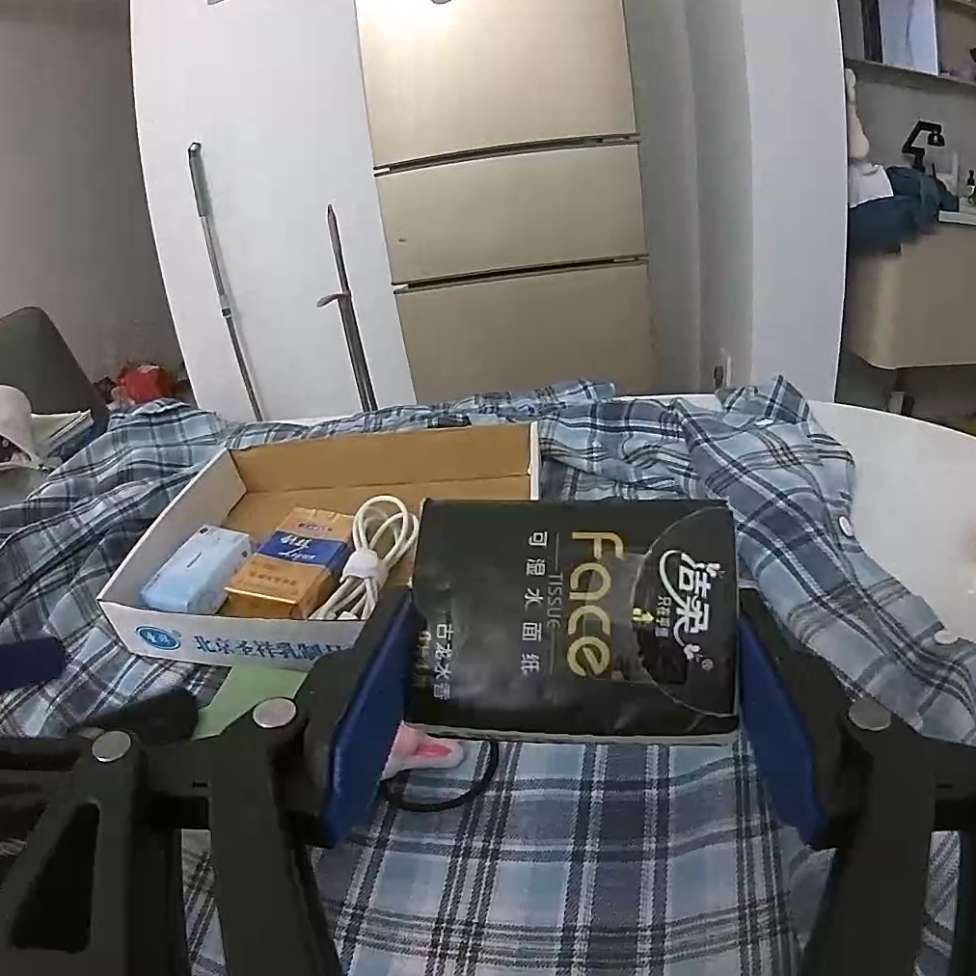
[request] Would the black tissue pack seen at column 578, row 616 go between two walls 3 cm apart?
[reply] No.
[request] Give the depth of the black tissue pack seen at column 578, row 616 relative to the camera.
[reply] 10.5 cm.
